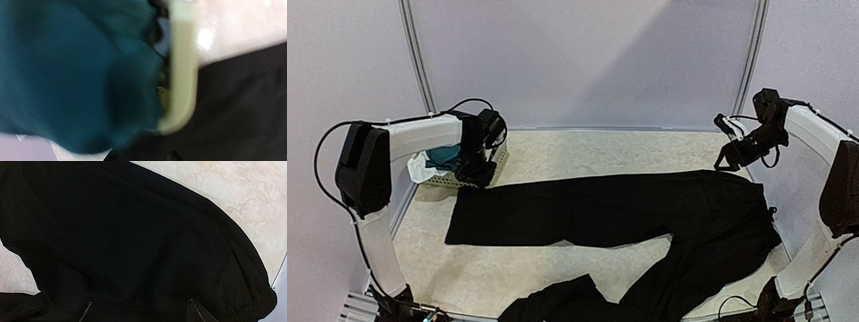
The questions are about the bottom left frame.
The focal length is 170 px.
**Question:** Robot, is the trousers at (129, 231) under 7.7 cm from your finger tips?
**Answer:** nope

